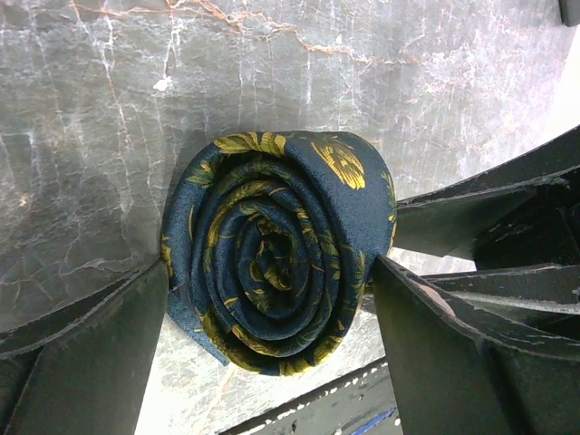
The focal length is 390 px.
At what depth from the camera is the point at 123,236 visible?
135mm

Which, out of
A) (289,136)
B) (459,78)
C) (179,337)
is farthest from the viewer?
(459,78)

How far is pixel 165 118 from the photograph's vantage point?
13.6 centimetres

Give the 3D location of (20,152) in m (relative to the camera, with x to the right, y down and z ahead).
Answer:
(-0.075, -0.018, 0.105)

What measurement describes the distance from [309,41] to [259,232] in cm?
9.7

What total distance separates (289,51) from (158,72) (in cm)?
6.8

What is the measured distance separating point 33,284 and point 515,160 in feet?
0.598

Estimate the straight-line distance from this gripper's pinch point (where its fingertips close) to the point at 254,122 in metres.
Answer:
0.063

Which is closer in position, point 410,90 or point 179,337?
point 179,337

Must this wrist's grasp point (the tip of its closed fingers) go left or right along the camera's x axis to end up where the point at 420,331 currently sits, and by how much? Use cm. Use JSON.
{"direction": "right", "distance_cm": 4.2}

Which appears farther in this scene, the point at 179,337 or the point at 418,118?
the point at 418,118

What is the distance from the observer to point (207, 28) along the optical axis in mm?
140

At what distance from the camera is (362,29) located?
8.35 inches

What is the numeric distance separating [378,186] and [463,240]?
0.064 meters

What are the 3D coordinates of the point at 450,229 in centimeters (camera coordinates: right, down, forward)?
(7.1, 0.5, 17.8)

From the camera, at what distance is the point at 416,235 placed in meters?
0.182

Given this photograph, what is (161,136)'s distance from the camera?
137 mm

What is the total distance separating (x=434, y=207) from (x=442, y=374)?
9.2 cm

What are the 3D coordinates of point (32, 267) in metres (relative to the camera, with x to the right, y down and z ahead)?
(-0.078, 0.015, 0.114)

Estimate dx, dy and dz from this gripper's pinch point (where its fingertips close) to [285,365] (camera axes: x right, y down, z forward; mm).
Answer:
(7, 38, 1)

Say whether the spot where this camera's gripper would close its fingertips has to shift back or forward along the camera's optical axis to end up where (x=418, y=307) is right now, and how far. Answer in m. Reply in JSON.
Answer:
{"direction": "back", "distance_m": 0.047}

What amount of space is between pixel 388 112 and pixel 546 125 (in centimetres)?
56.4

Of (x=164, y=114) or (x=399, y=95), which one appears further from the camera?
(x=399, y=95)

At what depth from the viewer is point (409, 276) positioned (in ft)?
0.398

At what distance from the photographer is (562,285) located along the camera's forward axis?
5.25 inches

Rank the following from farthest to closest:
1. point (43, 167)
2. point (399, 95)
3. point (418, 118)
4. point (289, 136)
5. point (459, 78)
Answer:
point (459, 78), point (418, 118), point (399, 95), point (289, 136), point (43, 167)

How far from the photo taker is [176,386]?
17.1cm
